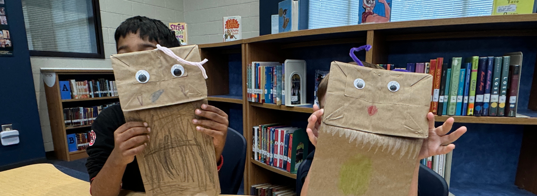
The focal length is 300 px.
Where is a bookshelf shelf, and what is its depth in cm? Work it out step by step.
Pixel: (284, 107)
Edge pixels: (249, 104), (312, 110)
Apparent size = sqrt((312 - 249)^2 + (110 - 104)^2) = 63 px
Real size: about 31.0 cm
Distance = focal length * real size / apparent size = 300 * 31.0 / 63 = 147.6 cm
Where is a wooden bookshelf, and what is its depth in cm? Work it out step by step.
Pixel: (71, 103)
Edge pixels: (58, 158), (79, 68)
Apparent size = sqrt((79 - 58)^2 + (158 - 68)^2) = 92 px
Real size: about 86.0 cm
Distance = focal length * real size / apparent size = 300 * 86.0 / 92 = 280.4 cm
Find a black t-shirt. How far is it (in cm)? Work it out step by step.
Pixel: (107, 146)
Edge pixels: (99, 114), (126, 189)
Apparent size = sqrt((126 - 99)^2 + (189 - 114)^2) = 80 px
Real size: about 27.5 cm
Distance = focal length * real size / apparent size = 300 * 27.5 / 80 = 103.1 cm
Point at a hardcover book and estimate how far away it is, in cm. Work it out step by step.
Pixel: (503, 85)
Edge pixels: (500, 115), (507, 56)
Apparent size = sqrt((507 - 500)^2 + (115 - 56)^2) = 59 px
Real size: about 23.0 cm
Distance = focal length * real size / apparent size = 300 * 23.0 / 59 = 116.9 cm
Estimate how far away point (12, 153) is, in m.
2.452
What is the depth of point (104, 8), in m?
3.070
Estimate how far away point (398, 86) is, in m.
0.701
